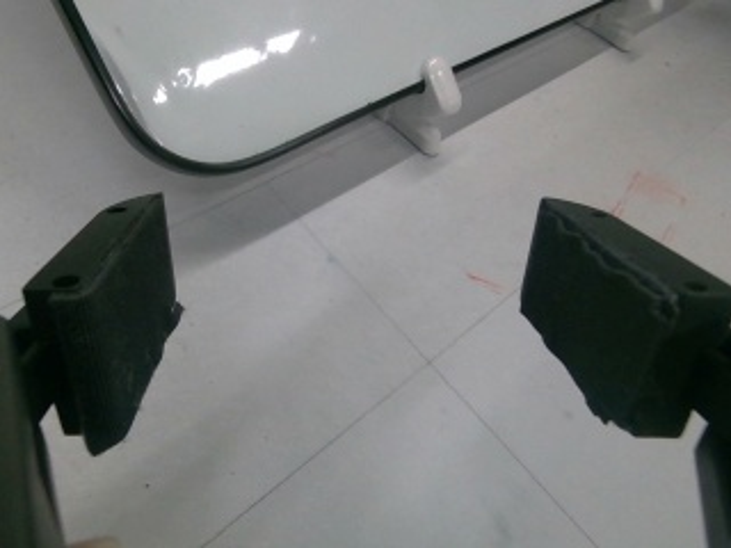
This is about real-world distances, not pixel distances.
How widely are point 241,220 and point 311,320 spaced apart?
0.048 metres

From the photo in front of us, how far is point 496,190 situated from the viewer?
22.0 centimetres

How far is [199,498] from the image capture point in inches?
5.03

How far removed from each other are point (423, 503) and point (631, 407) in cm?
7.6

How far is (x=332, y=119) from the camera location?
0.569 feet

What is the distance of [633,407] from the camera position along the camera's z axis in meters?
0.084

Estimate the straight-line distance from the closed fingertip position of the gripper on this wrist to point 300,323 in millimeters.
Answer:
62

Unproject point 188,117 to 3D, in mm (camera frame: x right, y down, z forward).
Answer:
(-53, -47, 144)

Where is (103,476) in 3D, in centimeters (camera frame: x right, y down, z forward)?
(-6.9, 5.4, 12.5)

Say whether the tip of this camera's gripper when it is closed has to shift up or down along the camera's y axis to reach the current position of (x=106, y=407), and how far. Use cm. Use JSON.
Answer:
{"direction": "down", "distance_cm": 2.5}

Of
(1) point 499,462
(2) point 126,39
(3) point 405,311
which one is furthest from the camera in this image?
(3) point 405,311

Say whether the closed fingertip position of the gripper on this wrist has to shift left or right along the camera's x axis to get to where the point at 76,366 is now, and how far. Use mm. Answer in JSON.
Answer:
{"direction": "left", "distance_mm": 38}

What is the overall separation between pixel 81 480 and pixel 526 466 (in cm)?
12.7

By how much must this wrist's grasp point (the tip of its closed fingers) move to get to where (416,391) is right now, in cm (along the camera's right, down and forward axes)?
(2.1, 4.2, 5.2)

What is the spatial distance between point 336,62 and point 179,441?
0.440ft

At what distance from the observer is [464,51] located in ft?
0.688

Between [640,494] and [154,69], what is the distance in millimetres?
193

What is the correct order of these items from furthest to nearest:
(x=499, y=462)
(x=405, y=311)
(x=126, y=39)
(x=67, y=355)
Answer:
1. (x=405, y=311)
2. (x=499, y=462)
3. (x=126, y=39)
4. (x=67, y=355)

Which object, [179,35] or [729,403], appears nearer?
[729,403]

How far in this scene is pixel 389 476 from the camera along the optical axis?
0.143m

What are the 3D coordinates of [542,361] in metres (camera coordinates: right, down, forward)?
(0.060, 0.030, 0.177)

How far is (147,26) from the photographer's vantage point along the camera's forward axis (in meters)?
0.136

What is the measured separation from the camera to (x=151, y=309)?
0.091 m

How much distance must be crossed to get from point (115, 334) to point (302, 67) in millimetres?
122

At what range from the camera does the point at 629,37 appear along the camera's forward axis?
0.996 feet

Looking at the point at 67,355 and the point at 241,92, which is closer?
the point at 67,355

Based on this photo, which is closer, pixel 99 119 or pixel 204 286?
pixel 204 286
